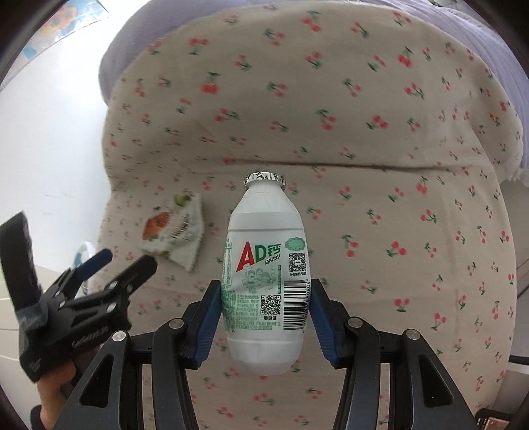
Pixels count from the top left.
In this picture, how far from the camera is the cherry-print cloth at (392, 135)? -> The cherry-print cloth at (392, 135) is at a depth of 129 millimetres.
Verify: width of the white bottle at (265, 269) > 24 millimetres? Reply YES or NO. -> YES
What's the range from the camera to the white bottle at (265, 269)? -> The distance from the camera to the white bottle at (265, 269) is 96 millimetres.
